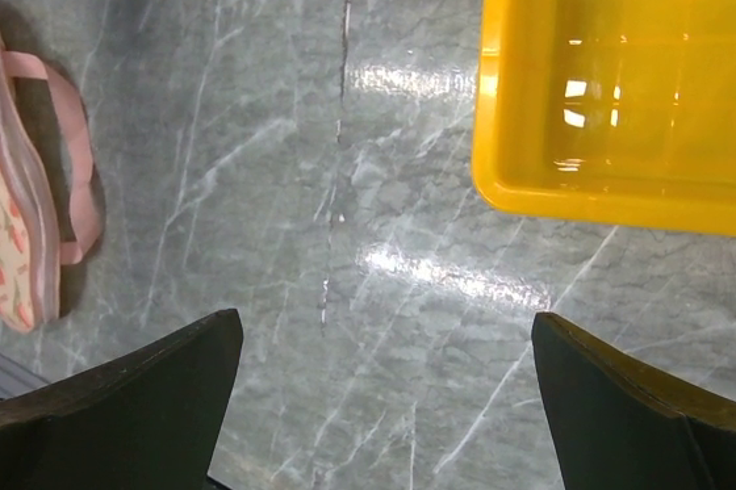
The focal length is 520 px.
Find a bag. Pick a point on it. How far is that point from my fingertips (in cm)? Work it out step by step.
Where the fingertips would meet: at (382, 323), depth ≈ 14.9 cm
Bag: at (19, 254), depth ≈ 50.0 cm
Ahead = object depth - fingertip depth = 50.0 - 14.9 = 35.1 cm
Right of the fingertips ≈ -36.9 cm
Down from the fingertips ≈ -2.3 cm
Total distance = sqrt(ahead^2 + right^2 + down^2) = sqrt(35.1^2 + (-36.9)^2 + (-2.3)^2) = 51.0 cm
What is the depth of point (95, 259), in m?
0.477
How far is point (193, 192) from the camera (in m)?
0.395
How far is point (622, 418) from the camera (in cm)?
8.9
